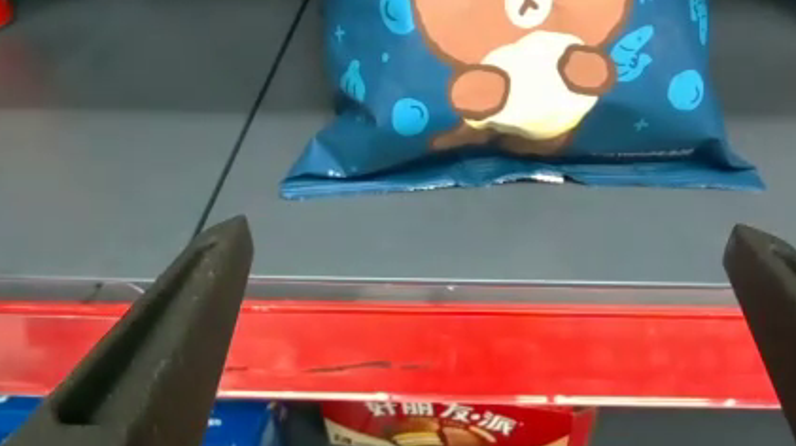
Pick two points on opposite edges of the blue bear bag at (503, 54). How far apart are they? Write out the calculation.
True span ≈ 16.4 cm
Opposite edges: (325, 58), (707, 50)
Span in the image = sqrt((707 - 325)^2 + (58 - 50)^2) = 382 px
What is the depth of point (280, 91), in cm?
34.4
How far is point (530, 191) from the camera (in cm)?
27.8
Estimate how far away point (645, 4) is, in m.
0.24
